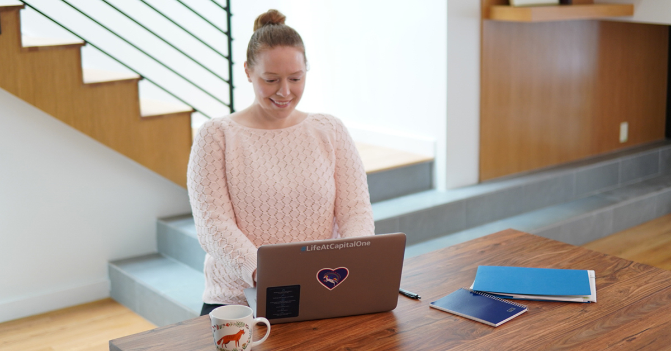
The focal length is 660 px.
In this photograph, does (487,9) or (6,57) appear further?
(487,9)

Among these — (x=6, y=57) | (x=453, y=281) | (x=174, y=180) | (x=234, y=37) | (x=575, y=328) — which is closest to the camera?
(x=575, y=328)

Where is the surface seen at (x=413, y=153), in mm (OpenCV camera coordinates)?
(473, -134, 3994)

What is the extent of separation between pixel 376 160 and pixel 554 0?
4.70 ft

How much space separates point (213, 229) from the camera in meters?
1.75

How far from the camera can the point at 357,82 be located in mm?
4281

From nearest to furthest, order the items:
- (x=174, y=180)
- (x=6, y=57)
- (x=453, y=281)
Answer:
(x=453, y=281) < (x=6, y=57) < (x=174, y=180)

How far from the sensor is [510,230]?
2.05 meters

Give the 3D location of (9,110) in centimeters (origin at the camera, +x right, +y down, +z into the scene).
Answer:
(-148, -29, 298)

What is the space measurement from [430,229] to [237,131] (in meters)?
1.89

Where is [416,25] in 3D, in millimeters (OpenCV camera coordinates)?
(465, -861, 3789)

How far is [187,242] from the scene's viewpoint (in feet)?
10.4

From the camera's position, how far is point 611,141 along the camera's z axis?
4703mm

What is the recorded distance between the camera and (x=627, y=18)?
416 centimetres

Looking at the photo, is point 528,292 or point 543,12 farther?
point 543,12

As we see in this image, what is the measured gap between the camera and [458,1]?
3.63 metres

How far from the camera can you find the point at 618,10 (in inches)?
160

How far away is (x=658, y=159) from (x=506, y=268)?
359 cm

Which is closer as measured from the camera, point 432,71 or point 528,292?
point 528,292

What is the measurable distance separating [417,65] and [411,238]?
105 cm

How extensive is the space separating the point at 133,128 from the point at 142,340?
74.2 inches

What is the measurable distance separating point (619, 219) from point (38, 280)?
3286 millimetres

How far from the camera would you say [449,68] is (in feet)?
12.0
